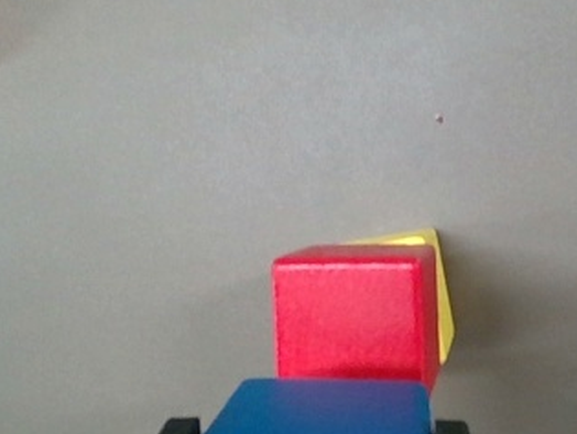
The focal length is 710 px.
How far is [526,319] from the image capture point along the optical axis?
0.301 metres

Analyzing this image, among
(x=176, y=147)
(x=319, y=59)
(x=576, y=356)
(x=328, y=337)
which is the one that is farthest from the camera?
(x=176, y=147)

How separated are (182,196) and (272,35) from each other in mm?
87

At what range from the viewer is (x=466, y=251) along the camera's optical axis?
12.09 inches

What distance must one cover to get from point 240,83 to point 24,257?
14.2cm

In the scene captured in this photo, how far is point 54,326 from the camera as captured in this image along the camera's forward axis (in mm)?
369

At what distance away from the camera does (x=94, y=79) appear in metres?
0.355

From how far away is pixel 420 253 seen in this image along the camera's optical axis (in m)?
0.225

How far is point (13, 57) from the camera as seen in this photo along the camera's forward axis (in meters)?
0.368

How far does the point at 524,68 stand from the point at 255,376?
0.612 feet

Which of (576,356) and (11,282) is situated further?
(11,282)

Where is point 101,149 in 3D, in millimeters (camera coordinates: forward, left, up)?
(356, 90, 33)

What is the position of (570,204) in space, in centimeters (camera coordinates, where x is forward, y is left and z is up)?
(29.3, -12.1, 0.6)

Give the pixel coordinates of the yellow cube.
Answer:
[446,317]

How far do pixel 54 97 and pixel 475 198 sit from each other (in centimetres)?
21.1

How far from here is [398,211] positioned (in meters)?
0.315

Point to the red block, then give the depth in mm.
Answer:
(348,314), 207 mm

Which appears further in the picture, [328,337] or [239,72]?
[239,72]

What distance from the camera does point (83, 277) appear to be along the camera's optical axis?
0.363 m
